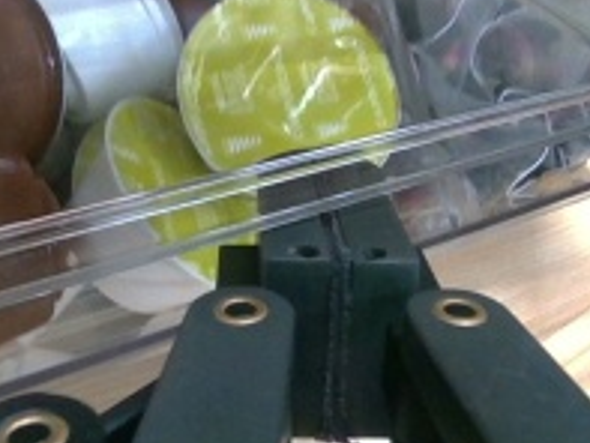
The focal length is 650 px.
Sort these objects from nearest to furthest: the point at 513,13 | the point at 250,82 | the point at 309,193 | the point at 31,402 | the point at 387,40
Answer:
the point at 31,402 → the point at 309,193 → the point at 250,82 → the point at 387,40 → the point at 513,13

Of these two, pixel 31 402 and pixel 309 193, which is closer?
pixel 31 402

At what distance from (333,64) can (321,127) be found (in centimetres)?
1.7

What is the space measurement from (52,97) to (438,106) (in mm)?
124

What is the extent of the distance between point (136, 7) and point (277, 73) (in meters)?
0.039

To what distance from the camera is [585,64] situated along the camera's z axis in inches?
9.32

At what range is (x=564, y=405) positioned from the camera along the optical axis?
6.3 cm

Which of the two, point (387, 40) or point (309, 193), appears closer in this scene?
point (309, 193)

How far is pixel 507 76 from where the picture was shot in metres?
0.228

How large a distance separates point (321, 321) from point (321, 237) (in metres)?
0.013

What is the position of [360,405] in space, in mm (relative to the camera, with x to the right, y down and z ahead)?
(9, 26, 90)

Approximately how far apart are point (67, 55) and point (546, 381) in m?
0.129

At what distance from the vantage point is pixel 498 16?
23.2cm

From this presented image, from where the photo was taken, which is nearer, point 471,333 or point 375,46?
point 471,333

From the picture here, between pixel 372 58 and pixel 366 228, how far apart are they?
0.076 metres

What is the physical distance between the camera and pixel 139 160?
0.459 feet

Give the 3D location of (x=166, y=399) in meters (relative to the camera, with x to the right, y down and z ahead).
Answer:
(-0.013, 0.017, 0.063)

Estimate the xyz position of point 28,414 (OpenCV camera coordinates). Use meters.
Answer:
(-0.026, 0.019, 0.062)

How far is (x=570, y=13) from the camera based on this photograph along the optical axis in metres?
0.239

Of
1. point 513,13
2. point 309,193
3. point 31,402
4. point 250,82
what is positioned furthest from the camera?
point 513,13

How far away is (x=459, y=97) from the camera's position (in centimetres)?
22.4

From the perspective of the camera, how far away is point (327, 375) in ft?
0.295

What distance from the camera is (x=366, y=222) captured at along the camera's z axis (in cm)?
10.0
